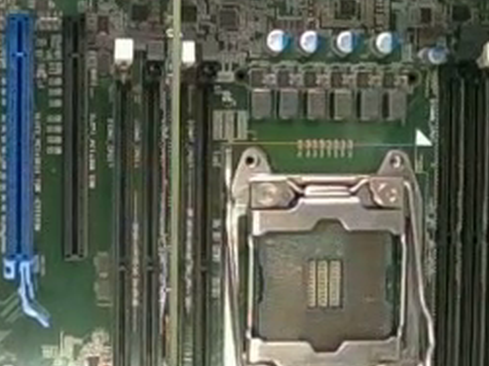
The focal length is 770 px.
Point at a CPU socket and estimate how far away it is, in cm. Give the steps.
Location: (326, 300)
Opposite edges: (224, 281), (423, 279)
Size in pixels = √((423 − 224)² + (281 − 279)²) = 199 px
Physical size ≈ 7.8 cm
Depth = focal length × physical size ÷ size in pixels = 770 × 7.8 ÷ 199 = 30.2 cm
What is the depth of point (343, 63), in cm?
29.7
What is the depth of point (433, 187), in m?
0.301
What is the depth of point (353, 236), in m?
0.296
